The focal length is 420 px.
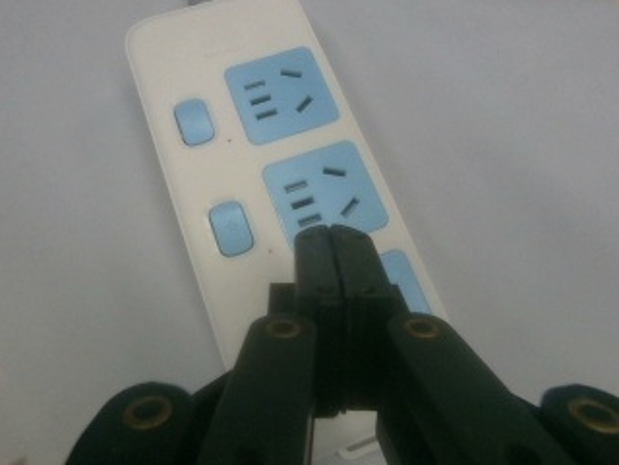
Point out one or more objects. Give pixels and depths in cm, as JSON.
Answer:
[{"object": "power strip", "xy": [180, 208], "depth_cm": 13.9}]

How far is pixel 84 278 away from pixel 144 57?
0.285ft

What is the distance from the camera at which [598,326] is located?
169mm

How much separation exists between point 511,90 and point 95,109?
0.617 feet

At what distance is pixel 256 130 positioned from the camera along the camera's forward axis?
0.147 m

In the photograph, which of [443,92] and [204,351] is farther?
[443,92]

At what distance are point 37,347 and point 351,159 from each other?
0.133 metres

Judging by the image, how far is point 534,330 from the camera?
0.545ft

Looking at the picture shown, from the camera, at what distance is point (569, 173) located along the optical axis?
7.38 inches

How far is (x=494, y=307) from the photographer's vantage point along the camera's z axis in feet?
0.549

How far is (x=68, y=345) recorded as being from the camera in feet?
0.494

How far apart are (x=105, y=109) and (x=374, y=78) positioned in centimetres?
12.1

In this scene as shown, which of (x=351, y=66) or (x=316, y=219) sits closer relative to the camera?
(x=316, y=219)

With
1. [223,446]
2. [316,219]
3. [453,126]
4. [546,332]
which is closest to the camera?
[223,446]

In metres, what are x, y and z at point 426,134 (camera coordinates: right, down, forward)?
(0.051, -0.043, 0.188)

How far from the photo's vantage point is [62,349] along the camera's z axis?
15.0 cm

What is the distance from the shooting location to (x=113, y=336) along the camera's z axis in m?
0.153

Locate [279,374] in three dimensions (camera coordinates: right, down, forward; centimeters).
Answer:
(-0.4, 2.0, 6.0)
